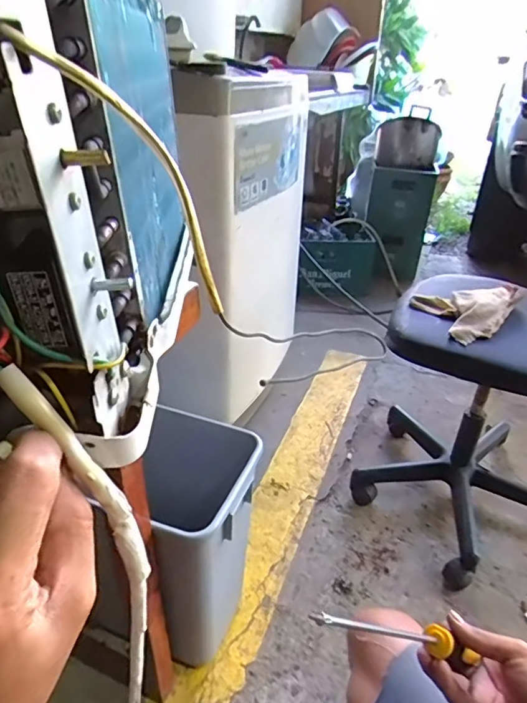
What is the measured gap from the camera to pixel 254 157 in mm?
999

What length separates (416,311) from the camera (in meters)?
1.002

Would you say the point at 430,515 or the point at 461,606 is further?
the point at 430,515

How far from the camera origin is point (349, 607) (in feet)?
3.208

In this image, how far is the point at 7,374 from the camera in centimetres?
21.5

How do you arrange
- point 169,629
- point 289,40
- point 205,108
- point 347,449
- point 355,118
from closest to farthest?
point 169,629
point 205,108
point 347,449
point 289,40
point 355,118

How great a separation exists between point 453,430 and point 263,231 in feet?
2.668

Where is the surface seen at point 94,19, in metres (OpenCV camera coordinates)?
(-0.083, -0.164, 0.240)

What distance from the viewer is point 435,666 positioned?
463 millimetres

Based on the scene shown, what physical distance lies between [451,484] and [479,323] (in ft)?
1.557

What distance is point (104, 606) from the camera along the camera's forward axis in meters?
0.927

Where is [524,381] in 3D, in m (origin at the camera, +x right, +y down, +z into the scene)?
(0.454, 0.053, 0.848)

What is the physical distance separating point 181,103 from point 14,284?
0.800 metres

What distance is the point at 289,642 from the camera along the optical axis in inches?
35.95

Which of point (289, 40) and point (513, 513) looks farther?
point (289, 40)

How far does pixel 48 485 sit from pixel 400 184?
217.2 cm

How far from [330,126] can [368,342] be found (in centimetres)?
92.6

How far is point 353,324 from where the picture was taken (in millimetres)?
2046

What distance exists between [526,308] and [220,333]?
68.2cm

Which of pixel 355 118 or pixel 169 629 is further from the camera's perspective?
pixel 355 118

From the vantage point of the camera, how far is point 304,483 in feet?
4.042

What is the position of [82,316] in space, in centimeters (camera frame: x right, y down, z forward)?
(-7.7, -1.5, 20.8)

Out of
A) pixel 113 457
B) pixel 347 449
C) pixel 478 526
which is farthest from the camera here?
pixel 347 449
